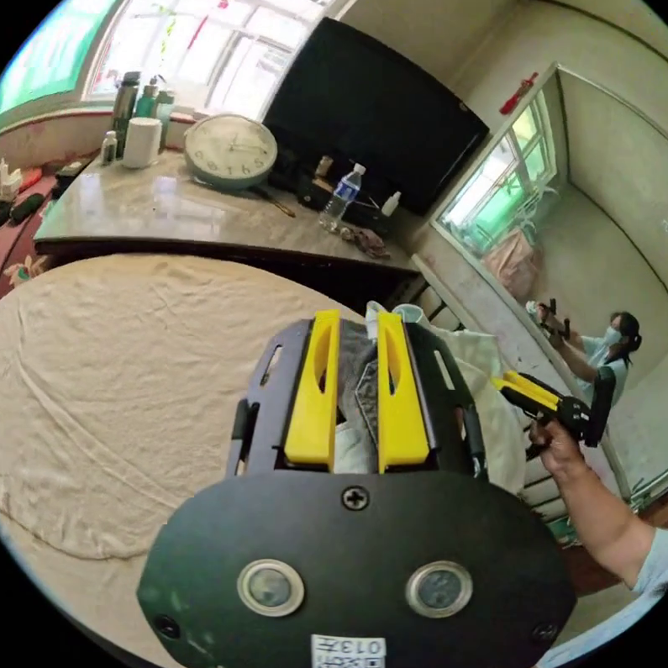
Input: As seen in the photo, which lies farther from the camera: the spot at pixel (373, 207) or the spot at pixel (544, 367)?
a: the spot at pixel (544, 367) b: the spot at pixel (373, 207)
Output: b
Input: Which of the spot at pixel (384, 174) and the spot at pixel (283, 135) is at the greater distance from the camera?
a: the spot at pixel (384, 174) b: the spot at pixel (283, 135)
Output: a
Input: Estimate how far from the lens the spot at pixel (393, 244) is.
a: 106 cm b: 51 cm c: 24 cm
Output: a
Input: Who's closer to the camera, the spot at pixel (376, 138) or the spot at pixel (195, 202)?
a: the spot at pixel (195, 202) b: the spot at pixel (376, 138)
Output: a
